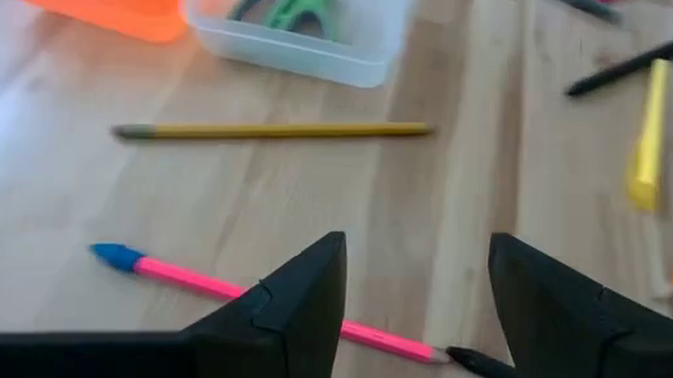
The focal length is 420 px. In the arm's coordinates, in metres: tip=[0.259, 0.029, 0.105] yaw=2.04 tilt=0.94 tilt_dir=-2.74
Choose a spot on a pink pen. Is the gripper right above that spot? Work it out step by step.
Pink pen: at (214, 284)
Going straight down, the gripper lands at: (388, 344)
Offset right in the image: about -0.084 m
Offset up in the image: about 0.024 m
Image right, in the arm's axes = (cos(yaw), sin(yaw)) = (cos(2.04), sin(2.04)) = (-0.452, 0.892)
Image up, in the arm's axes = (-sin(yaw), cos(yaw)) = (-0.892, -0.452)
Move = offset right * image right + offset up * image up = -0.084 * (-0.452, 0.892) + 0.024 * (-0.892, -0.452) = (0.017, -0.086) m
Goal = tip + move = (0.259, 0.029) + (0.017, -0.086) = (0.276, -0.057) m
Length of the move = sqrt(0.017^2 + (-0.086)^2) = 0.088 m
Lined up (within 0.02 m)? 0.088 >= 0.02, so no
